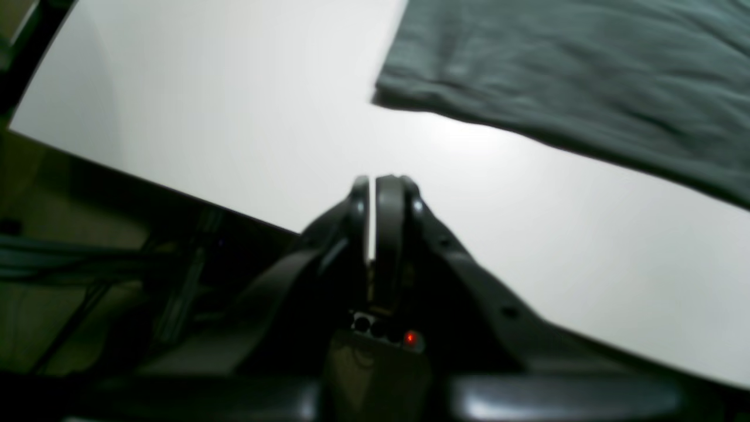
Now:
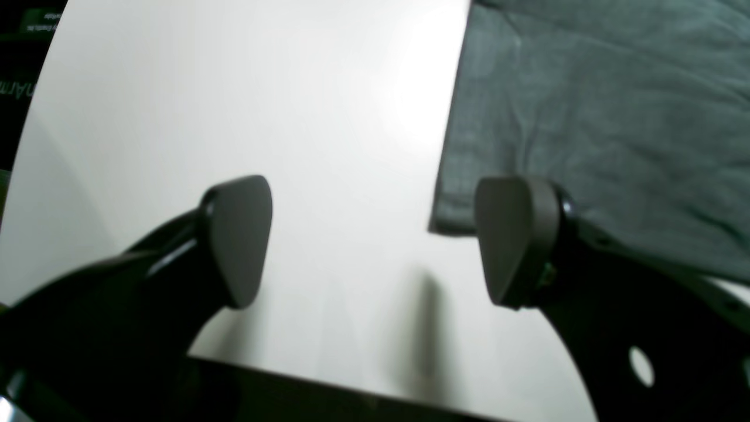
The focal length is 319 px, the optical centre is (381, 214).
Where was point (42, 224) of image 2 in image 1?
[63, 80]
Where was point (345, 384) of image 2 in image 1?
[270, 226]
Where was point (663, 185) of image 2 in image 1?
[593, 80]
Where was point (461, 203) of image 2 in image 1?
[400, 74]
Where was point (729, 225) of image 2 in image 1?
[661, 123]
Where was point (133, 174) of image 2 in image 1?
[140, 48]
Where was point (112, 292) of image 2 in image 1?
on the gripper
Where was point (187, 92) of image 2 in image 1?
out of view
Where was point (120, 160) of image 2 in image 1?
[133, 37]
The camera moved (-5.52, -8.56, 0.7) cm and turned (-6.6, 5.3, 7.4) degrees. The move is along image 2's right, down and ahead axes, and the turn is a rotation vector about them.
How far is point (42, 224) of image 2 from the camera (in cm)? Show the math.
Match in image 1: (63, 80)
Lens distortion: too large to triangulate
Depth by eye ≈ 16.6 cm
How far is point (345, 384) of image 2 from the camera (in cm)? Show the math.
Match in image 1: (270, 226)
Lens distortion: small
Without the rotation = (270, 226) rotated by (6.6, -5.3, -7.4) degrees = (236, 206)
Disparity in y = 206 − 384 = -178 px
Pixels from centre = 206 − 214 = -8 px
Depth = (focal length × move down − pixels from centre × move ahead) / disparity = (319 × (-8.56) − (-8) × 0.7) / (-178) = (-2730.64 − (-5.6)) / (-178) = -2725.04 / (-178) = 15.3 cm
